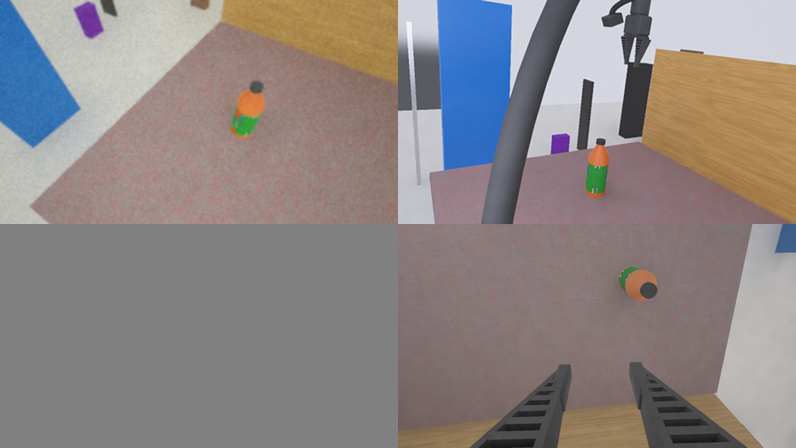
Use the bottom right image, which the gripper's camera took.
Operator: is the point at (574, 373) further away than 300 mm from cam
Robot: yes
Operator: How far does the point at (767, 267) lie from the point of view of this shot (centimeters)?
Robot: roughly 139.7 cm
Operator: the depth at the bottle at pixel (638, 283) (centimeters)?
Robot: roughly 35.7 cm
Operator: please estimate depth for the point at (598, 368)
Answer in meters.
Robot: roughly 0.631 m
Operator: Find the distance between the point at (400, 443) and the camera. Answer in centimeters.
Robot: roughly 70.9 cm
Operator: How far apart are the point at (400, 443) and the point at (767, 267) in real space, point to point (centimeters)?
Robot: roughly 246.0 cm
